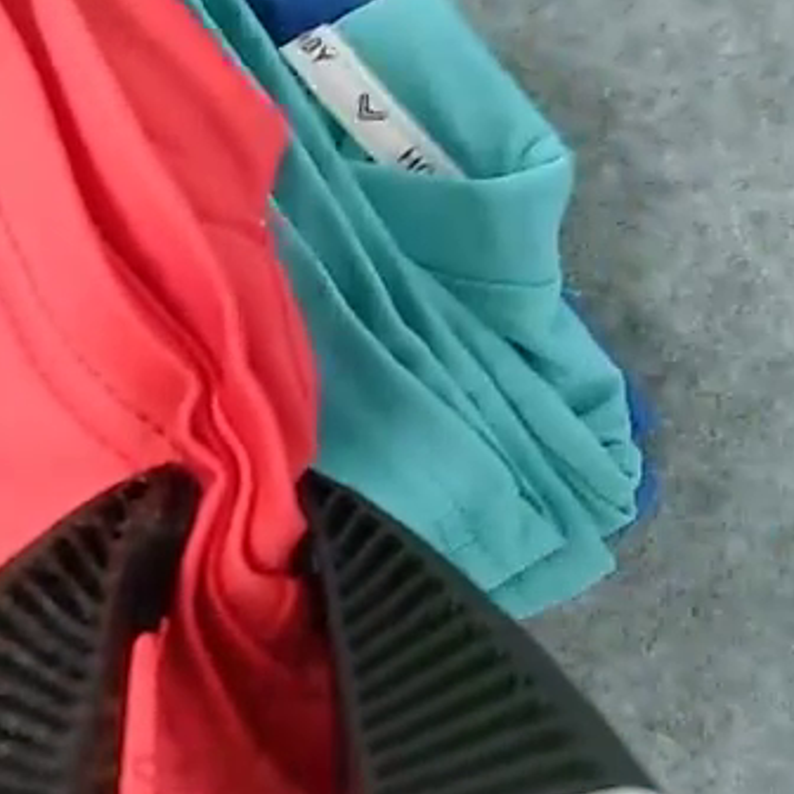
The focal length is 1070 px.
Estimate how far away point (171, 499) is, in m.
0.12
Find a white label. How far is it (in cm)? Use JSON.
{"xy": [353, 95], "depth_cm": 19.7}
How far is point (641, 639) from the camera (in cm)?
24.3
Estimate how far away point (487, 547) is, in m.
0.20
